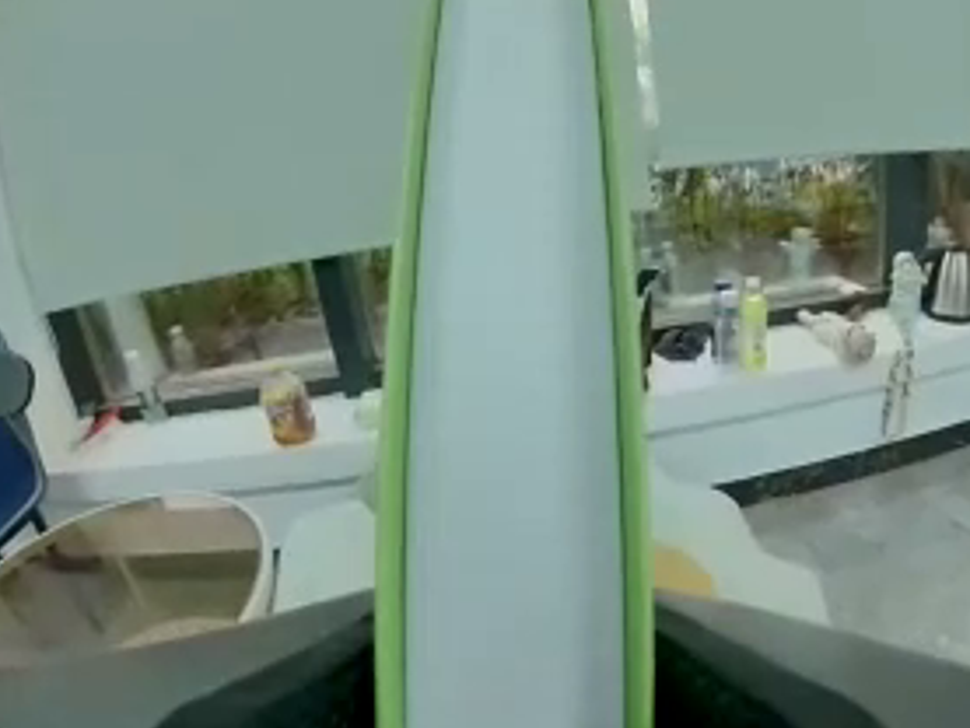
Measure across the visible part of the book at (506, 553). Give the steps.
Real size: about 3.9 cm
Edges: (379, 553), (646, 553)
Size in pixels = 646 - 379 = 267 px
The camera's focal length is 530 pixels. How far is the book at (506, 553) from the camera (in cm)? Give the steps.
Depth = focal length * real size / size in pixels = 530 * 3.9 / 267 = 7.7 cm
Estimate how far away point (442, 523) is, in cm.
7.5
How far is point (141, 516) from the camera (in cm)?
90.3
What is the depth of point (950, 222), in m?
1.453
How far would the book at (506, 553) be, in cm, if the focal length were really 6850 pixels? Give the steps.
Depth = focal length * real size / size in pixels = 6850 * 3.9 / 267 = 100.1 cm
